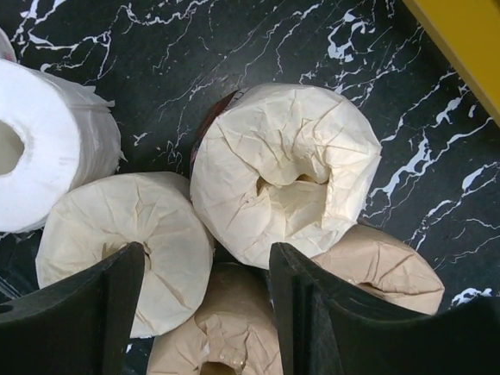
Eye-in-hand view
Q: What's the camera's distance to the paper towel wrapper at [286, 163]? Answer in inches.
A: About 8.4 in
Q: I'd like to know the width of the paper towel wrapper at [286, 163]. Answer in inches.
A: About 4.3 in
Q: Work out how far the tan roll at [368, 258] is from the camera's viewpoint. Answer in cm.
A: About 21.9 cm
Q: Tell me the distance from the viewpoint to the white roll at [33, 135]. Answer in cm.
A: About 21.1 cm
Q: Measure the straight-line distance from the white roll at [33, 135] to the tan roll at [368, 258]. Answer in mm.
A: About 228 mm
